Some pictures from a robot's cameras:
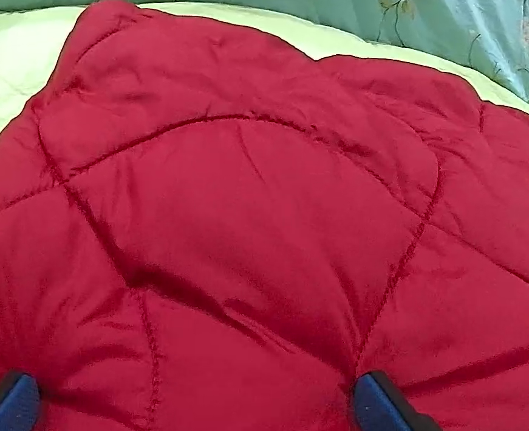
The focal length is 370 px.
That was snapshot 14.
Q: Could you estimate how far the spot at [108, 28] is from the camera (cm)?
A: ~18.8 cm
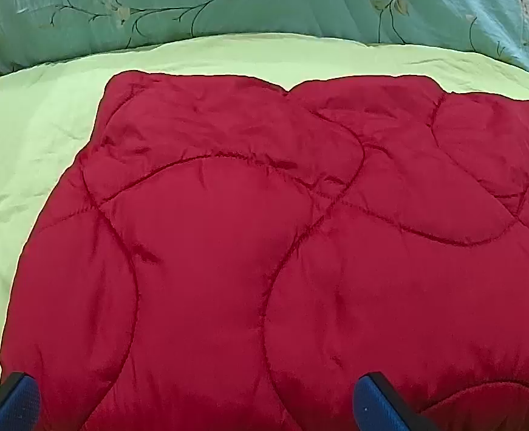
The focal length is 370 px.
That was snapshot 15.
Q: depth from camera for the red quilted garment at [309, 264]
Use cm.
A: ~17.8 cm
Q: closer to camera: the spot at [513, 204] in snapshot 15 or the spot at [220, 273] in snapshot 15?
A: The spot at [220, 273] in snapshot 15
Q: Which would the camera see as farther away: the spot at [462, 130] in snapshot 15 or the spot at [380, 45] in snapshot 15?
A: The spot at [380, 45] in snapshot 15
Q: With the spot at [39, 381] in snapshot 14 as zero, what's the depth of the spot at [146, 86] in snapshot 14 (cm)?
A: ~6.4 cm
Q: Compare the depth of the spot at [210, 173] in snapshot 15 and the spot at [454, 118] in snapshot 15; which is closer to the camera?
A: The spot at [210, 173] in snapshot 15
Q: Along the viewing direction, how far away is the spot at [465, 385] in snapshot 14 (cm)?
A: ~10.6 cm
